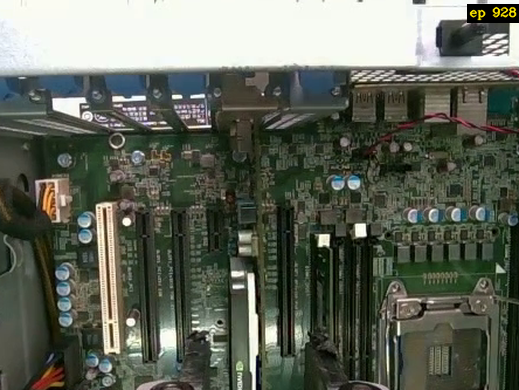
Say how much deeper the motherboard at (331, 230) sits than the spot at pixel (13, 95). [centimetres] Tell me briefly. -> 12.8 cm more distance.
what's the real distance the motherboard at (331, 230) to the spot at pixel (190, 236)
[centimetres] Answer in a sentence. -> It's about 8.2 cm.
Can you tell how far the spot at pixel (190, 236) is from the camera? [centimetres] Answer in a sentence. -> I'd estimate 26.8 cm.
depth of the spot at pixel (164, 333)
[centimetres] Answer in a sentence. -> Its depth is about 26.9 cm.
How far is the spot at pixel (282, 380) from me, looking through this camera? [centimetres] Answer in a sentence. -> That's 27.9 cm.
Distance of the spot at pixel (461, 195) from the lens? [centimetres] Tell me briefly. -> Looks like 28.2 cm.
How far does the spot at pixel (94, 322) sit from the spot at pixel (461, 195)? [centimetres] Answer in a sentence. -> It comes to 23.1 cm.
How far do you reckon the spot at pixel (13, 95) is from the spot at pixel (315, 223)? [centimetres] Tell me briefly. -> Approximately 17.8 cm.
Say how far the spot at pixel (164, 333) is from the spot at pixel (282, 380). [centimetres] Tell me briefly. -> Roughly 7.8 cm in a straight line.
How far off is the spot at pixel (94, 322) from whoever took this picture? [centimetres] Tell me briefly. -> Around 26.5 cm.
